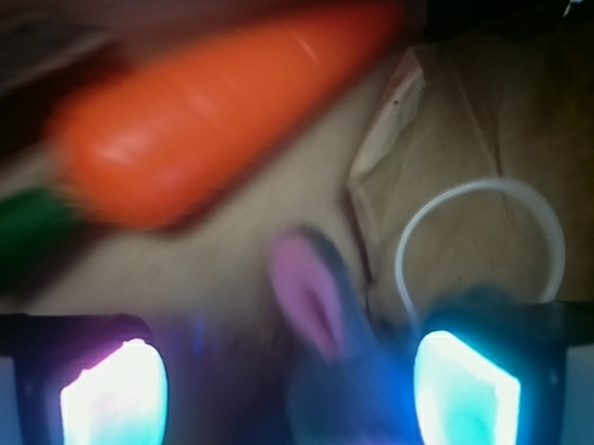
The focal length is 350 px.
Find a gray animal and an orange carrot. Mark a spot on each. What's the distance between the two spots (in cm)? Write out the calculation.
Gray animal: pixel (343, 397), depth ≈ 9.3 cm
Orange carrot: pixel (210, 109), depth ≈ 7.6 cm
Difference across the image ≈ 7.9 cm
Depth difference = 9.3 − 7.6 = 1.7 cm
Total distance = √(difference across the image² + depth difference²) = √(7.9² + 1.7²) = 8.1 cm
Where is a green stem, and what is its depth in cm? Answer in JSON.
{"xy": [5, 238], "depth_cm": 7.5}
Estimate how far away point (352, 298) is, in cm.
9.6
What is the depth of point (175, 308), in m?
0.085
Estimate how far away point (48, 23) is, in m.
0.069
